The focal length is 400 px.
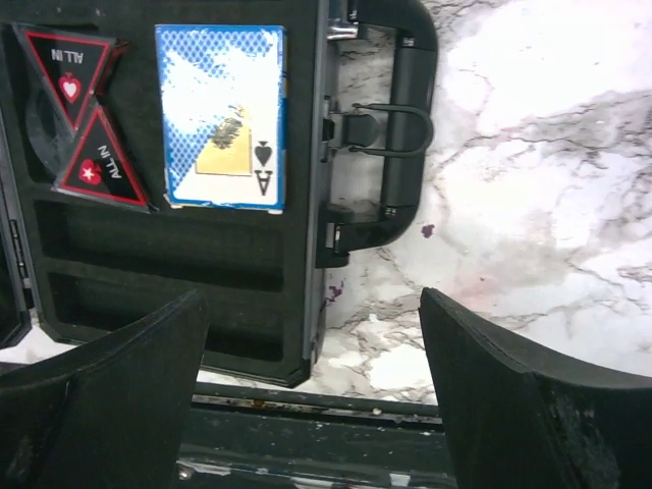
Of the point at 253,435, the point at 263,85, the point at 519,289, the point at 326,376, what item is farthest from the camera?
the point at 253,435

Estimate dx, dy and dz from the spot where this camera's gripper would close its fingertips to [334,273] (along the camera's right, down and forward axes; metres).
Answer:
(0.010, -0.001, 0.140)

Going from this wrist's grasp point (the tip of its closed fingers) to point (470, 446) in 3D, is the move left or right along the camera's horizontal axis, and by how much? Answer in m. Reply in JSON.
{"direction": "right", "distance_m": 0.041}

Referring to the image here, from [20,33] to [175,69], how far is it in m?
0.10

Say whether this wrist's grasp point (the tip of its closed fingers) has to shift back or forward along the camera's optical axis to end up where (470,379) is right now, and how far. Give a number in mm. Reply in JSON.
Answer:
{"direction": "back", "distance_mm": 53}

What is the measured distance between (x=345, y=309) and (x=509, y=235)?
124 millimetres

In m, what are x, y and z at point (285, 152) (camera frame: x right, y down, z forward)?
(-0.023, -0.050, 0.209)

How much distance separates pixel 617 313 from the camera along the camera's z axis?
257 mm

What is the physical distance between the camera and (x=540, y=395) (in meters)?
0.06

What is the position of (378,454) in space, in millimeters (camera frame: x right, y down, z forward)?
(42, 175, 335)

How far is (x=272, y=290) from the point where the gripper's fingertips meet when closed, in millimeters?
100

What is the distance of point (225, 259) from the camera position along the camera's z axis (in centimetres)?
26.5

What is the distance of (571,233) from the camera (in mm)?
248

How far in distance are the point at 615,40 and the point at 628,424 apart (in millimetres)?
241

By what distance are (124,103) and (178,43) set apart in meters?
0.05

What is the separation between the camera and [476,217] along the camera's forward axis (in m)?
0.26

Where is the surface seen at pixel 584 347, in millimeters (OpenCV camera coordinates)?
(174, 69, 269)

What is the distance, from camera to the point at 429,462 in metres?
0.33

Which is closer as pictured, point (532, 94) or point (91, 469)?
point (91, 469)

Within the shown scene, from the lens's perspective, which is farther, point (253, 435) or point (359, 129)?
point (253, 435)

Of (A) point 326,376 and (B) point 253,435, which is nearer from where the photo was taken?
(A) point 326,376

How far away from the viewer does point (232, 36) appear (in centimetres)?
19.1

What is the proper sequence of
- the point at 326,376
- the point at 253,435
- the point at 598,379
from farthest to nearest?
1. the point at 253,435
2. the point at 326,376
3. the point at 598,379

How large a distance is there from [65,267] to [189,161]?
13.7 cm

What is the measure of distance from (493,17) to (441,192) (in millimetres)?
101

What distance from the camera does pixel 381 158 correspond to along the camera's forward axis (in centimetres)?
25.7

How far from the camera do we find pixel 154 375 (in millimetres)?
103
